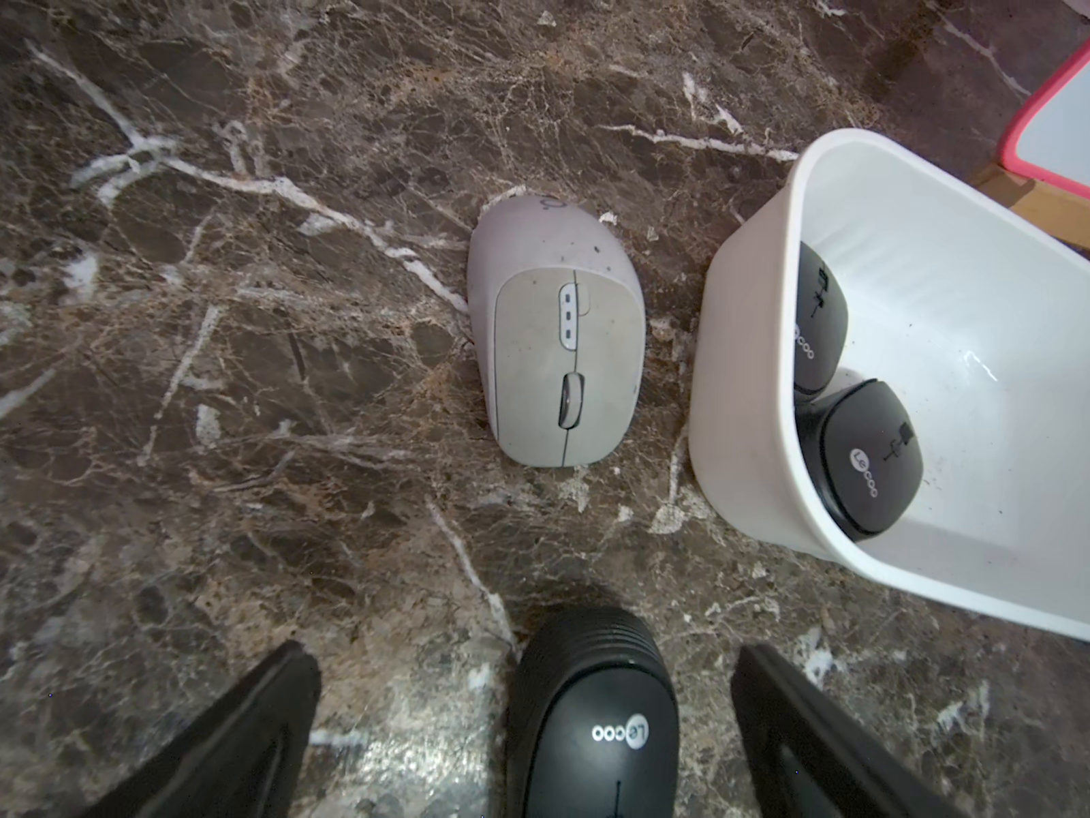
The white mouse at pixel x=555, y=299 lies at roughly 15.9 cm from the camera.
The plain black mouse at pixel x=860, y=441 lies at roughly 20.1 cm from the camera.
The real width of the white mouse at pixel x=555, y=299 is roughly 6.3 cm.
